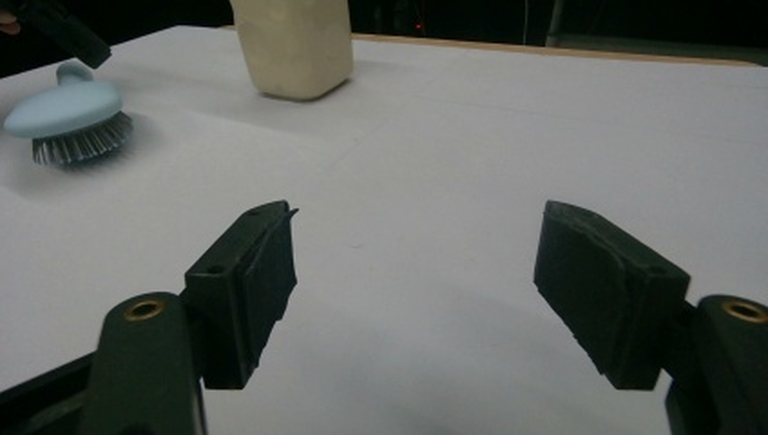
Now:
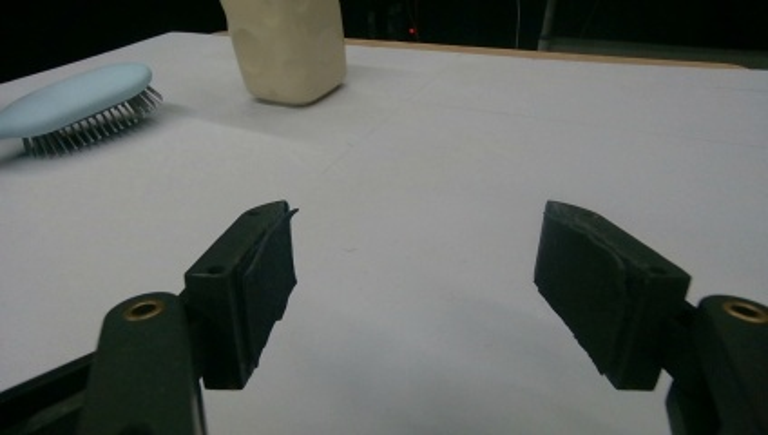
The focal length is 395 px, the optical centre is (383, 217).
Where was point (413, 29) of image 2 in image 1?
[420, 25]
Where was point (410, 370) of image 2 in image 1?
[415, 369]
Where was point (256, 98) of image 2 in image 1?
[262, 93]
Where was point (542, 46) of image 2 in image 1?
[550, 42]
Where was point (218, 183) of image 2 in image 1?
[223, 178]
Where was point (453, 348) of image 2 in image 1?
[459, 347]
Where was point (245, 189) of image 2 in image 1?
[250, 184]
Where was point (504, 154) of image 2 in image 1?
[512, 152]
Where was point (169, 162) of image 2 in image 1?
[174, 156]
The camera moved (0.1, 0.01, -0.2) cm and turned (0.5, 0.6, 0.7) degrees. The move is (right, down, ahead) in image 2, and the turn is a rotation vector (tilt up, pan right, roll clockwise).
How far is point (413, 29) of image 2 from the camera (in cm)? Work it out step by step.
Same point in image 1: (420, 25)
Lens distortion: small
Without the rotation = (420, 25) rotated by (-0.5, -0.6, -0.7) degrees = (413, 29)
Disparity in x = 413 - 413 = 0 px, too small to triangulate
Depth by eye ≈ 164.7 cm
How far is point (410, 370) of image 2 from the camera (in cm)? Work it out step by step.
Same point in image 1: (415, 369)
Lens distortion: small
Without the rotation = (415, 369) rotated by (-0.5, -0.6, -0.7) degrees = (413, 372)
Disparity in x = 413 - 410 = 3 px, too small to triangulate
Depth by eye ≈ 14.6 cm
